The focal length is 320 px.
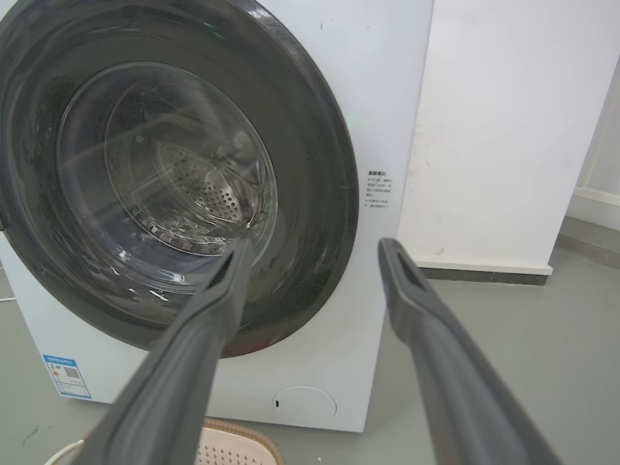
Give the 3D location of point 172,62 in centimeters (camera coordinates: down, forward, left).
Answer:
(-18.7, 34.4, 15.1)

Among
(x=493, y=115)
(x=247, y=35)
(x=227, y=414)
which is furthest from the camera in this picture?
(x=493, y=115)

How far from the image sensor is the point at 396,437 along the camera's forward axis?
611 mm

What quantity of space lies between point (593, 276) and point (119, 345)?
1486 mm

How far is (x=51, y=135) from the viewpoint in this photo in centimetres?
40.0

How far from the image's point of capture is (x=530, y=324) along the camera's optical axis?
35.67 inches

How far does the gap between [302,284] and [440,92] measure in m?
0.731

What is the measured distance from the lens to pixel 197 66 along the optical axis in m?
0.338

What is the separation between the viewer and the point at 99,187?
467 mm

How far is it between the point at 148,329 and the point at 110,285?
88mm

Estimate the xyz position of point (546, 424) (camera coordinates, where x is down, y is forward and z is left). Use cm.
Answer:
(38.3, 61.8, -47.0)

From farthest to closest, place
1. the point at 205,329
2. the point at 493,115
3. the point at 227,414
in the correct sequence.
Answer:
1. the point at 493,115
2. the point at 227,414
3. the point at 205,329

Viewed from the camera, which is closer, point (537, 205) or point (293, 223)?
point (293, 223)

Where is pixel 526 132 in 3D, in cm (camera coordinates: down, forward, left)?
(-28.3, 88.0, -60.6)

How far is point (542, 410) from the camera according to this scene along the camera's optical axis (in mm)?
657

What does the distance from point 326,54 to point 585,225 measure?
156.1cm

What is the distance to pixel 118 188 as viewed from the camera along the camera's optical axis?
48.3 cm

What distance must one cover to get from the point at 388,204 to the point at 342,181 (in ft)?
0.280

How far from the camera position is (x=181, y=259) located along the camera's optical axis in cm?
50.9

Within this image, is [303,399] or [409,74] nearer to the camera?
[409,74]

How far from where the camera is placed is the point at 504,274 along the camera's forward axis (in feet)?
3.568

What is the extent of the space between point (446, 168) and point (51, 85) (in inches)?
36.21

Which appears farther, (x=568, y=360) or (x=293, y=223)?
(x=568, y=360)
